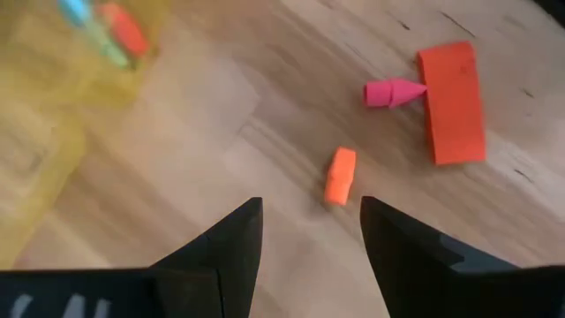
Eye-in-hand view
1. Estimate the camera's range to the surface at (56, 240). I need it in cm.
Estimated at 17 cm.
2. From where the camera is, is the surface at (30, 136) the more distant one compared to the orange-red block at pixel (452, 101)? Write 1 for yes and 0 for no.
1
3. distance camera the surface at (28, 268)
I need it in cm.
Close to 17 cm.
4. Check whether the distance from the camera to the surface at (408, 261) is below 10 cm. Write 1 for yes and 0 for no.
1
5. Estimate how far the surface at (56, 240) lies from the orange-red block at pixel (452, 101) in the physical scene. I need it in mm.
My estimate is 228 mm.
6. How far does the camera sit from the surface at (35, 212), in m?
0.17 m.
